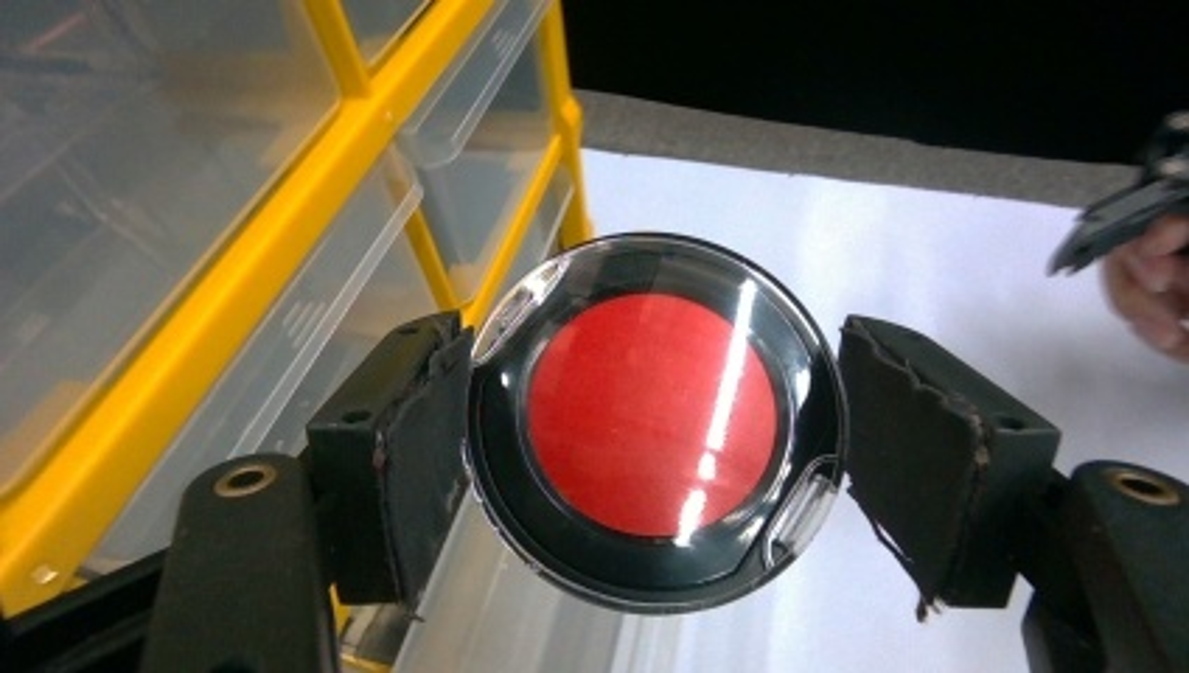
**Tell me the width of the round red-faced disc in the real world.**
3.4 centimeters

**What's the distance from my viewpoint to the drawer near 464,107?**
19.0 centimeters

